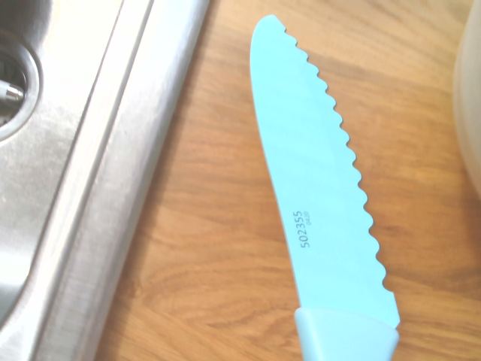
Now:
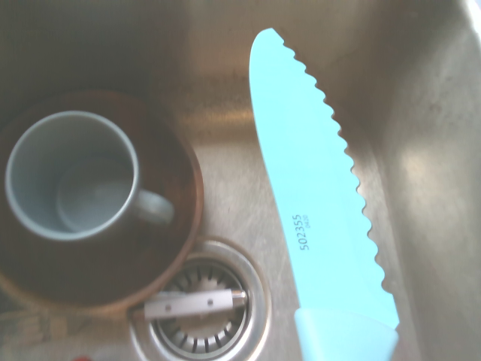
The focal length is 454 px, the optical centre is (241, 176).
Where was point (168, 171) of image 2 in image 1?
out of view
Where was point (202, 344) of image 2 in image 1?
out of view
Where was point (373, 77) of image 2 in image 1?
out of view
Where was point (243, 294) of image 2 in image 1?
[20, 92]
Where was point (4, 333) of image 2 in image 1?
out of view
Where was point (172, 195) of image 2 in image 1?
out of view
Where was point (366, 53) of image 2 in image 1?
out of view
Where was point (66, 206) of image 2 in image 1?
out of view
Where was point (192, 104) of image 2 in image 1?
out of view
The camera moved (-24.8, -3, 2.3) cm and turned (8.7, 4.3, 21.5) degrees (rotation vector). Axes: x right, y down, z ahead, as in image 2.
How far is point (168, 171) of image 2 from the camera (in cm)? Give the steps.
Same point in image 1: out of view, so can't triangulate
Estimated depth ~ 40.0 cm
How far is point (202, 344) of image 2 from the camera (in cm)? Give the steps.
Same point in image 1: out of view, so can't triangulate
Estimated depth ~ 39.4 cm
